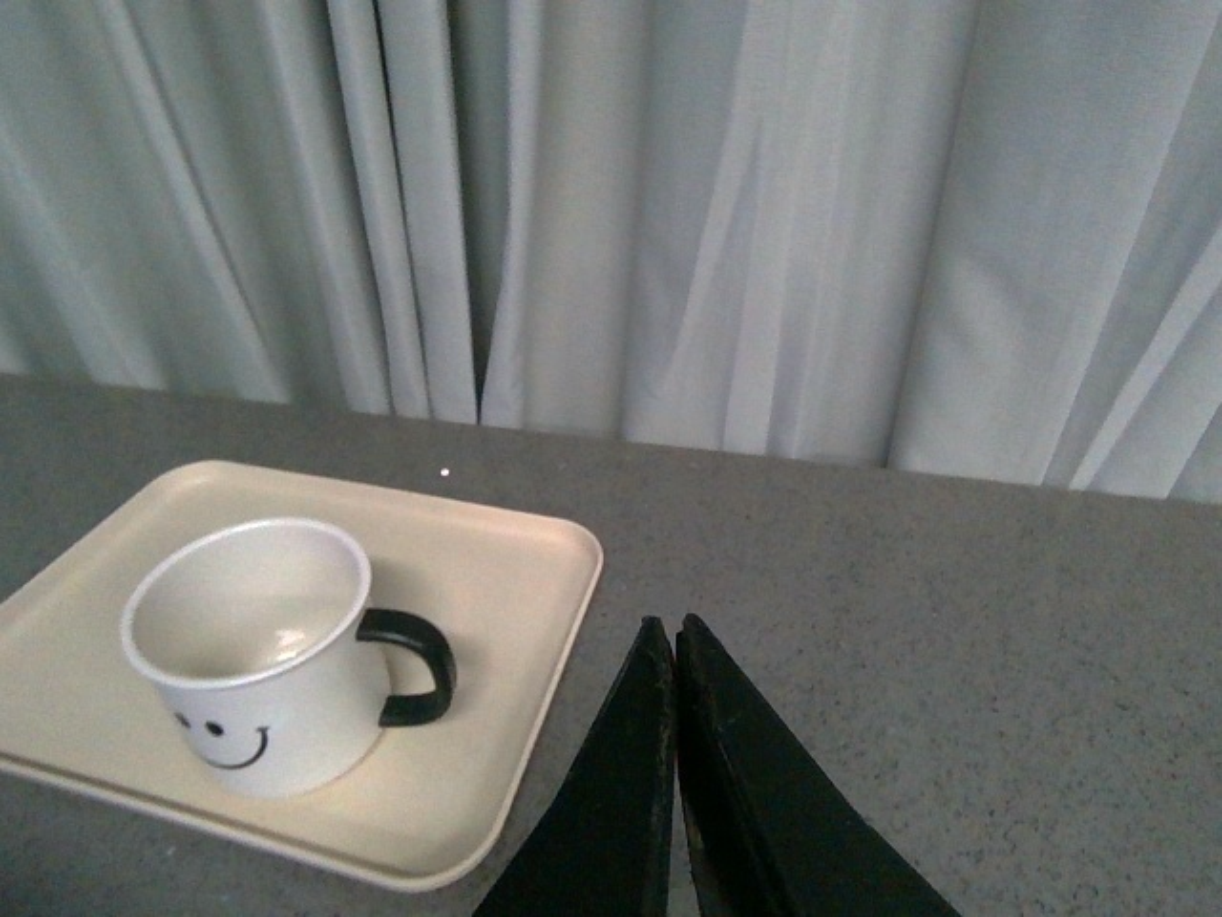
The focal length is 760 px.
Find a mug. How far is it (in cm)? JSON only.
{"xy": [252, 606], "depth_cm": 36.2}
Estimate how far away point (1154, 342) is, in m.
0.427
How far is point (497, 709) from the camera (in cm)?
36.9
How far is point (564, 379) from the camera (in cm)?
56.5
